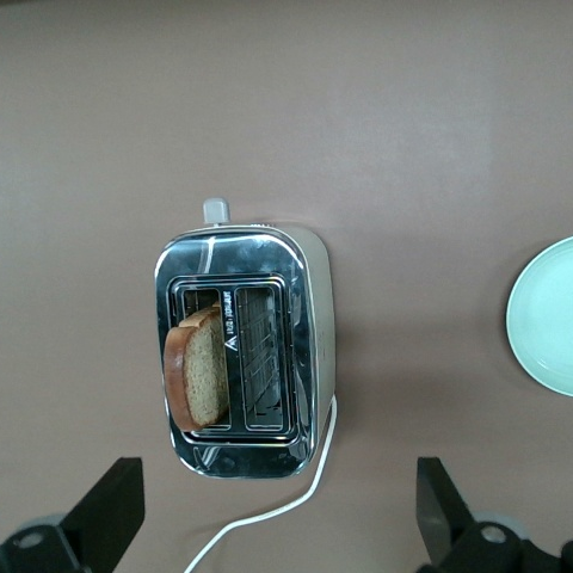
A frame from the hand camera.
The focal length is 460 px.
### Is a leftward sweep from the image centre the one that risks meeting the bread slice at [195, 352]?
yes

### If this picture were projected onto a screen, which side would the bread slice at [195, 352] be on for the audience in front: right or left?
left

